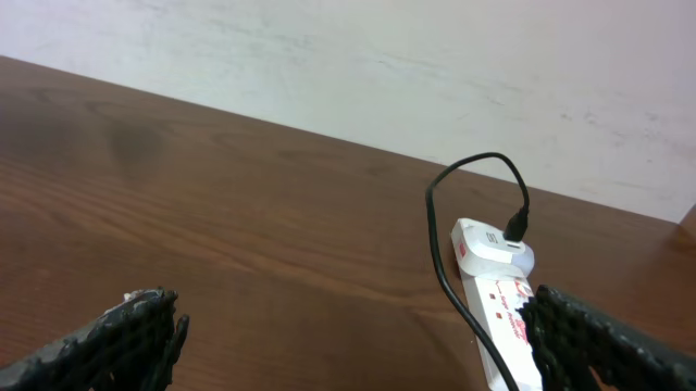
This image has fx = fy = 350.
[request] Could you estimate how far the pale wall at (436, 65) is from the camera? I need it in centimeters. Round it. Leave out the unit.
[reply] 55
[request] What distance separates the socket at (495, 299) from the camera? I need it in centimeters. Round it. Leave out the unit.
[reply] 31
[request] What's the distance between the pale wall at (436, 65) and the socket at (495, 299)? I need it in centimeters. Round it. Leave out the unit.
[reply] 38
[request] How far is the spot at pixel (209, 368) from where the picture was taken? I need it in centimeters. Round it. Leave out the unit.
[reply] 24
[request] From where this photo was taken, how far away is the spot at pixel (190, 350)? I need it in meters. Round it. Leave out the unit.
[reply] 0.24
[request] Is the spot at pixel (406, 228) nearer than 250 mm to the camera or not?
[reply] no
